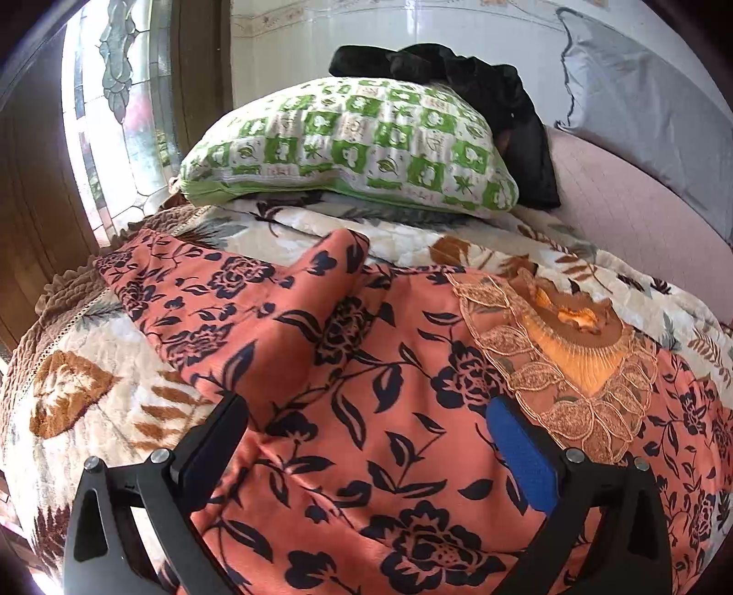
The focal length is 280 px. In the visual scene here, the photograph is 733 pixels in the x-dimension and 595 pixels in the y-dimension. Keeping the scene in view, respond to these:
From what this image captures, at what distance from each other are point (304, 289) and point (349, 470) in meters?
0.120

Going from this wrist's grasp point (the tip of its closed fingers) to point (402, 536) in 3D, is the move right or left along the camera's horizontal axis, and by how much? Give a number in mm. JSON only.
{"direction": "right", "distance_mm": 18}

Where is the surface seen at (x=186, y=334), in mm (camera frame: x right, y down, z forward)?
(-158, 17, 213)

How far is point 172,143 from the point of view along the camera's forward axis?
0.597 metres

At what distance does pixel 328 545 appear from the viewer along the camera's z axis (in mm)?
109

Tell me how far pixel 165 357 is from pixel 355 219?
0.276m

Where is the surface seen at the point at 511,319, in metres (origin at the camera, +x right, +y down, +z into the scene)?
(0.131, 0.004, 0.229)

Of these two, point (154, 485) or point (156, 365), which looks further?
point (156, 365)

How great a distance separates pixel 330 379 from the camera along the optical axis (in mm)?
177

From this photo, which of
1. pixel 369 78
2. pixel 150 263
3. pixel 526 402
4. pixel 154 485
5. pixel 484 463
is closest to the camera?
pixel 154 485

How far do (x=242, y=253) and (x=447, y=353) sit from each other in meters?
0.265

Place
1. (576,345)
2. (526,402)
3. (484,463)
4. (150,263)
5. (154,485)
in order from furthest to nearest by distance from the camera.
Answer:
(150,263), (576,345), (526,402), (484,463), (154,485)

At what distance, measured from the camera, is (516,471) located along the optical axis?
79 mm

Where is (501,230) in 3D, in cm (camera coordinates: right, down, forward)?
(20.6, -12.7, 37.5)

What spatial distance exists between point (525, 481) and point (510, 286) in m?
0.233

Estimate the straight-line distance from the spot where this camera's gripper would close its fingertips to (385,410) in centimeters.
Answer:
5.0

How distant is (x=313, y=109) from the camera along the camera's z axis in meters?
0.292

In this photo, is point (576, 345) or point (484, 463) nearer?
point (484, 463)

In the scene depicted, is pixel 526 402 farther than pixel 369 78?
No

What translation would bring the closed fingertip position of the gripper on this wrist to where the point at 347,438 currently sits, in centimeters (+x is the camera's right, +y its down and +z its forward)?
(-1.0, 3.9, 2.6)

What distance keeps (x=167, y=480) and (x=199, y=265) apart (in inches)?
11.40

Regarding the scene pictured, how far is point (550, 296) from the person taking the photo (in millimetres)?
259

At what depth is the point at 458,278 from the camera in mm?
263

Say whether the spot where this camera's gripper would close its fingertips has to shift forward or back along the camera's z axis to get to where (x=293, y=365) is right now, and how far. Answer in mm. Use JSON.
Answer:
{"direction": "forward", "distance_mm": 34}

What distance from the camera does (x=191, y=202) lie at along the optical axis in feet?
1.218

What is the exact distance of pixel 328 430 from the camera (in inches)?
6.23

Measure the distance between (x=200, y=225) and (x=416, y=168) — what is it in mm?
328
